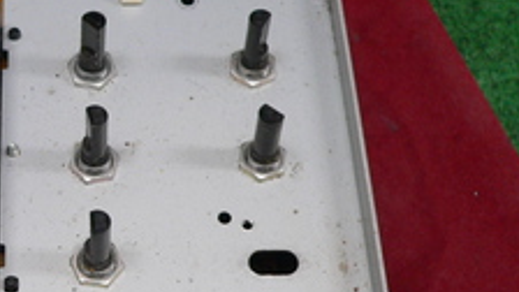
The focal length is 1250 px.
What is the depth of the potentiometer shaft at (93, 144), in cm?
30.2
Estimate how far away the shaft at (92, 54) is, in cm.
31.7
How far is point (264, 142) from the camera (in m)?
0.30
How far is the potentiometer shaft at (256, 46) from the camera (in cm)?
31.8
